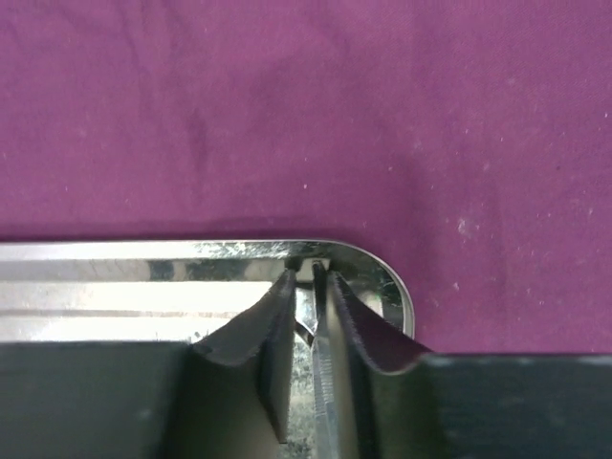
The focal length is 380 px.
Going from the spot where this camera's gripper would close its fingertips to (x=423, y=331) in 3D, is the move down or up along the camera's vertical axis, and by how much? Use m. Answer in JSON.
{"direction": "down", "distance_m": 0.021}

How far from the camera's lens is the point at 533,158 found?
0.418 feet

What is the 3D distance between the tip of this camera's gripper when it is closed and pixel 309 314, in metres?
0.01

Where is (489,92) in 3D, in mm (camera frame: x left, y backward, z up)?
(-58, -123, 47)

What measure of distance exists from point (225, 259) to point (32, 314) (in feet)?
0.32

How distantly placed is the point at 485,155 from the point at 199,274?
0.12m

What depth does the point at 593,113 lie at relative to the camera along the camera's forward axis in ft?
0.40

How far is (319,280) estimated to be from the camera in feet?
0.48

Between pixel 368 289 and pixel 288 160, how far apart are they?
0.189 feet

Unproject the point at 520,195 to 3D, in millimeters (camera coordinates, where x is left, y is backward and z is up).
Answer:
(-73, -131, 14)

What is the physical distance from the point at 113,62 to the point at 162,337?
112mm

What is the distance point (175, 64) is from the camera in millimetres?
131

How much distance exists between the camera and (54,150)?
14.6 cm

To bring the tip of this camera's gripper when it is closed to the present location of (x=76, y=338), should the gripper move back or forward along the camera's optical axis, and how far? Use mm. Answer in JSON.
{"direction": "forward", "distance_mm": 23}

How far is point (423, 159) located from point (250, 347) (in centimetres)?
9.0

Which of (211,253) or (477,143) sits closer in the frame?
(477,143)

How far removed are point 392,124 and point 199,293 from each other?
0.331 ft

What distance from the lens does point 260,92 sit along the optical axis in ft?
0.43

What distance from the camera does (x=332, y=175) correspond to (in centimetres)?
13.7

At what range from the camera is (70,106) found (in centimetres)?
14.0

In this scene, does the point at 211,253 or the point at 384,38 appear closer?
the point at 384,38

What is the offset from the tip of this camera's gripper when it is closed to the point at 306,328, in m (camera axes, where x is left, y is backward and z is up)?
(0.002, -0.005, -0.020)

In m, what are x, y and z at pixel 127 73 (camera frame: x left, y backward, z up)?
(0.067, -0.134, 0.058)

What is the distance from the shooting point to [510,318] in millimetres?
145

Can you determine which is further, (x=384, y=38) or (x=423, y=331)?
(x=423, y=331)
